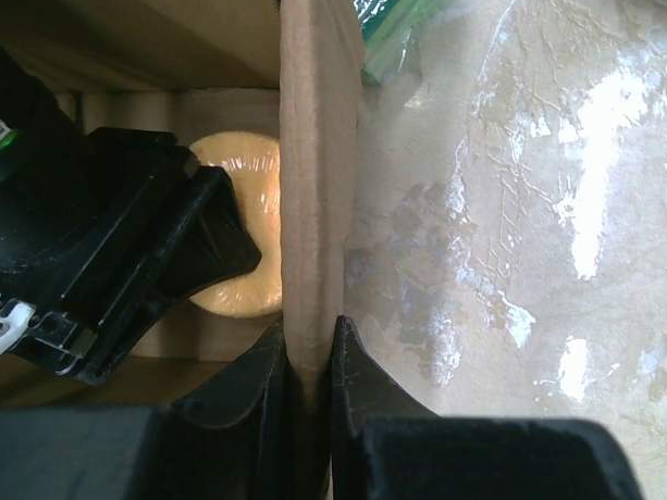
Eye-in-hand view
<question>If you measured from the camera, how much farther would pixel (348,277) be than pixel (110,347)? Tell me briefly.</question>
<answer>Roughly 4.7 inches.</answer>
<question>What is the distance between pixel (643,24) and pixel (472,305), measured point to point? Tell me briefly.</question>
<answer>Estimated: 7.0 inches.</answer>
<question>Work out how far pixel (415,10) is from the camera's viewpoint. Tell me briefly.</question>
<answer>Maybe 8.9 inches.</answer>
<question>Estimate how far from the lens pixel (581,197) is. Tell me briefly.</question>
<answer>9.2 inches or so.</answer>
<question>Looking at this photo, what's the depth of pixel (472,305)? Tell me briefly.</question>
<answer>Depth: 10.0 inches.</answer>
